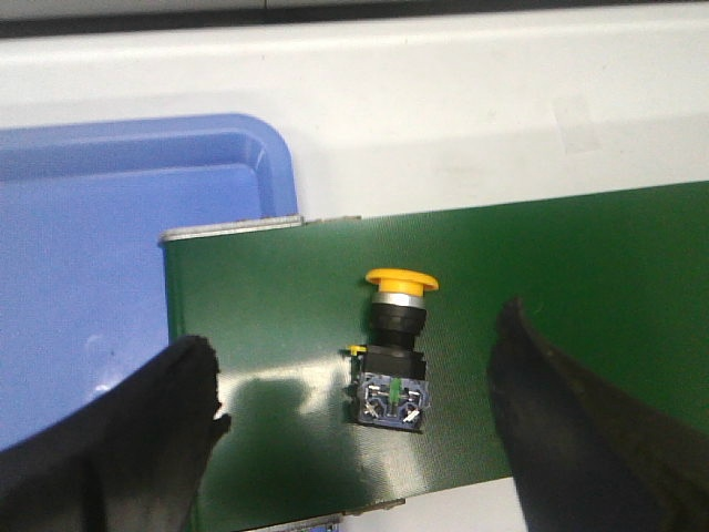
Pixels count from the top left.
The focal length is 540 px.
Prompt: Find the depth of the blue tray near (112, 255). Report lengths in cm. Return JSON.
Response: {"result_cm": 34.6}

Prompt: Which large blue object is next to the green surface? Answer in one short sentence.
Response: A blue tray is next to the green surface, on its left side.

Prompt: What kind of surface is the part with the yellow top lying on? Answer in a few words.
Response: A flat, dark green surface

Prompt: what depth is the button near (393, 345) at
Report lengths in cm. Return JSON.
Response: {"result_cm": 27.1}

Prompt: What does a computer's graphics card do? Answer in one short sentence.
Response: It processes and produces the images shown on the screen.

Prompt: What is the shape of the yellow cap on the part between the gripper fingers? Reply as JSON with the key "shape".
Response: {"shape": "mushroom-like disc"}

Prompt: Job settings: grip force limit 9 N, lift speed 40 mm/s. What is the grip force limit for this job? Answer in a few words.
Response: 9 N

